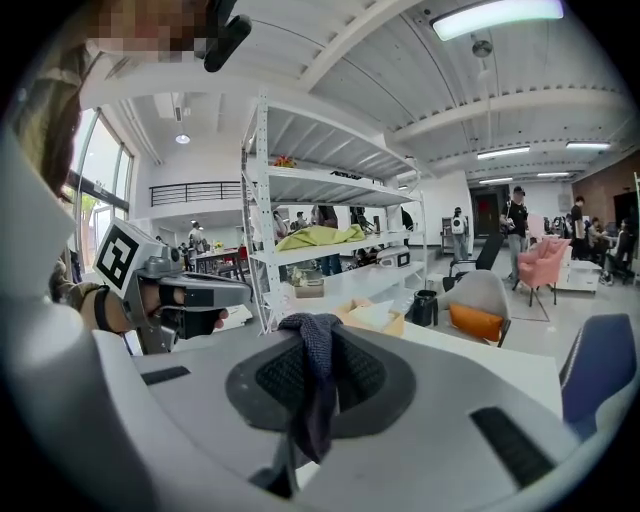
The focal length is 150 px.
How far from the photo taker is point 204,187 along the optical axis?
5132mm

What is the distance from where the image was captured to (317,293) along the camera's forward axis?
3.514ft

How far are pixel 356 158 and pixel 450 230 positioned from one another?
4.710m

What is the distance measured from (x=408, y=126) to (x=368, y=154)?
1.794 m

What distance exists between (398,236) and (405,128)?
236.7cm

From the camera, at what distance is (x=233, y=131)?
207.11 inches

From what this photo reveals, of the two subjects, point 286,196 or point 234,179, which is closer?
point 286,196

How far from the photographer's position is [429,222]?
4776mm

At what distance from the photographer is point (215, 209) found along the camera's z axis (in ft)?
18.277

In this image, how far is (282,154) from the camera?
1209 mm

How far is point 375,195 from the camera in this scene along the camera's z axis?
140.6 cm

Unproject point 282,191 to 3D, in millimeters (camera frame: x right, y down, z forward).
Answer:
(-304, -429, 1015)

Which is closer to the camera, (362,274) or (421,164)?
(362,274)

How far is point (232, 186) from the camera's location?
5.885m

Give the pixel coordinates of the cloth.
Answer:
[322,393]

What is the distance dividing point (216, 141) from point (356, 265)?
7.956 metres

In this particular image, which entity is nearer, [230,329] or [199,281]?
[199,281]

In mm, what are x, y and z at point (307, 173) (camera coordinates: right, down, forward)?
(-95, -420, 756)
